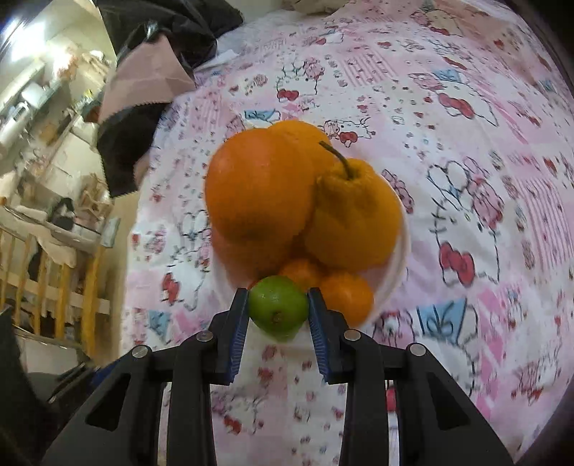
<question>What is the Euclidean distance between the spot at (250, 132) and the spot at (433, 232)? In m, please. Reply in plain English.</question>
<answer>The straight-line distance between the spot at (250, 132) and the spot at (433, 232) is 0.179 meters.</answer>
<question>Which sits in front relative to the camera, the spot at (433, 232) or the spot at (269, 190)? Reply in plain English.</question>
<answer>Looking at the spot at (433, 232) and the spot at (269, 190), what sits nearer the lens is the spot at (269, 190).</answer>
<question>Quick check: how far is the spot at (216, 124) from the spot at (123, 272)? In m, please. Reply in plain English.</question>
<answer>The spot at (216, 124) and the spot at (123, 272) sit about 1.268 meters from each other.</answer>
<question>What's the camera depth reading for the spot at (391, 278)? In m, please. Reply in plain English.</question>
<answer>The range from the camera to the spot at (391, 278) is 0.161 meters.</answer>
